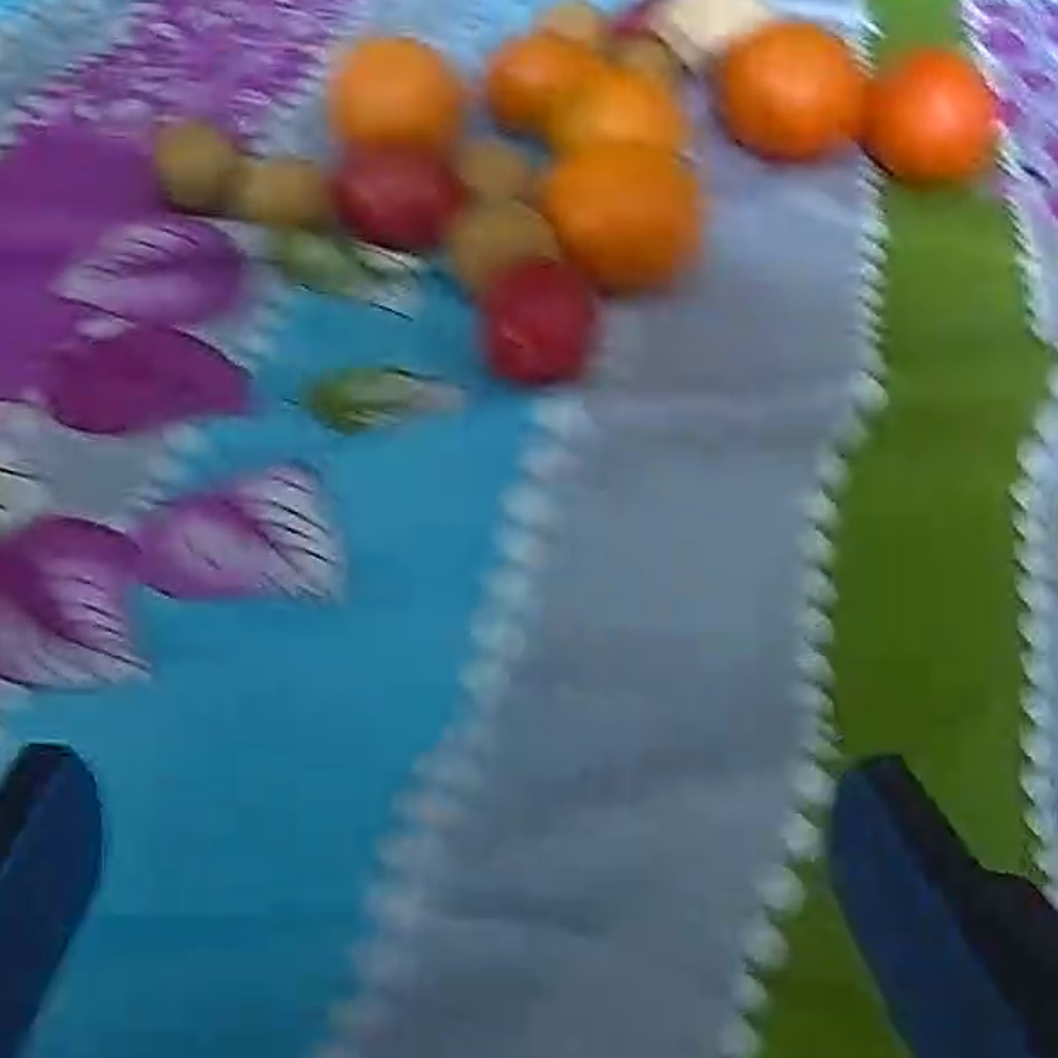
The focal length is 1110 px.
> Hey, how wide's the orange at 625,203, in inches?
1.4 in
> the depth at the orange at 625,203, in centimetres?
24.5 cm
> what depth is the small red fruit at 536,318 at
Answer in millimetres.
224 mm
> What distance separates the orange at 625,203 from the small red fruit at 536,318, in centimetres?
4.3 cm
